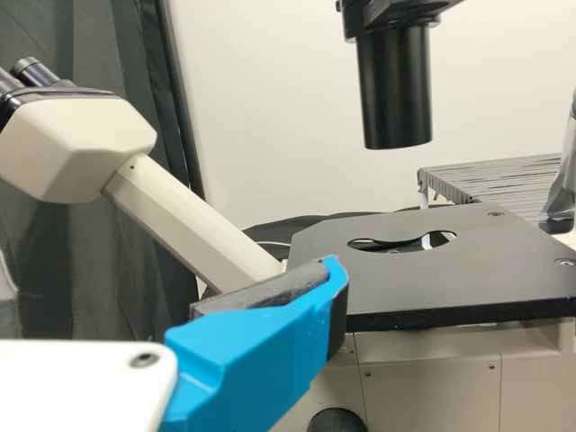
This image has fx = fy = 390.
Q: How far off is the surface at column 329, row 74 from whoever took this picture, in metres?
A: I'd estimate 0.971 m.
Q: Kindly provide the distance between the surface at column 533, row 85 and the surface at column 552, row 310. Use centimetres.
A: Approximately 88.4 cm.
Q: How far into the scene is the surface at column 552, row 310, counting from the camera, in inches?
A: Estimated at 8.2 in.
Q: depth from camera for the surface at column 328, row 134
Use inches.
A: Its depth is about 39.6 in.
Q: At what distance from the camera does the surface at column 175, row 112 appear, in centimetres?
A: Maybe 108.1 cm.
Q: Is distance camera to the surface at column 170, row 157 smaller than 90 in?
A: Yes.
